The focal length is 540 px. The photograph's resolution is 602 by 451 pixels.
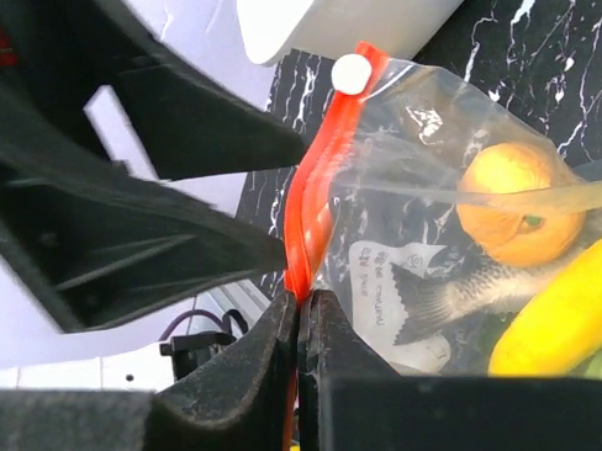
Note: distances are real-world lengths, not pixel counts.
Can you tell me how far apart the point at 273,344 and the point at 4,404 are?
7.0cm

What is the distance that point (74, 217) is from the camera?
17.9 centimetres

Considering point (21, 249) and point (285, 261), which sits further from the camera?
point (285, 261)

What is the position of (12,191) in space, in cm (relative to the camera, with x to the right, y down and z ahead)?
(-8.6, -1.0, 16.5)

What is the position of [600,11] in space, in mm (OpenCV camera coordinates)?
(198, -142, 344)

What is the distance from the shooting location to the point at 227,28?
720mm

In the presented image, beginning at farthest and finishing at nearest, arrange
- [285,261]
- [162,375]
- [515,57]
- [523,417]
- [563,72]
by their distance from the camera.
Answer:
1. [162,375]
2. [515,57]
3. [563,72]
4. [285,261]
5. [523,417]

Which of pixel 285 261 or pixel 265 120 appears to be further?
pixel 265 120

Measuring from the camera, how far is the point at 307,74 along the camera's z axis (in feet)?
2.15

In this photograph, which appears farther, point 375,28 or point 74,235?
point 375,28

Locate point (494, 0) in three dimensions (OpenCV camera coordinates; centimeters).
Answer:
(15.5, -18.0, 42.2)

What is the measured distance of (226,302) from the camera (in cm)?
74.3

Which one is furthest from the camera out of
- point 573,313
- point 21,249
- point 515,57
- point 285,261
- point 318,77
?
point 318,77

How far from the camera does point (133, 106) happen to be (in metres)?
0.23

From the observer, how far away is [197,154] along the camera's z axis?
248 mm

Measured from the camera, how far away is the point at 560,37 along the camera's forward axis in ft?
1.20

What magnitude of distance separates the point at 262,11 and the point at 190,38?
0.892 feet

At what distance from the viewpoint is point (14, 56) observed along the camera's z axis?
0.19 m

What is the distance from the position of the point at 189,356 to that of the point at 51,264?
33.3 centimetres

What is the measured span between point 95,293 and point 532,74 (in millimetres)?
334

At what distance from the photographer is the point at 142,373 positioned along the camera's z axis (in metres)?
0.47

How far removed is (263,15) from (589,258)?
33.8 centimetres

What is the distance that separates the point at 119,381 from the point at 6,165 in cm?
34.2
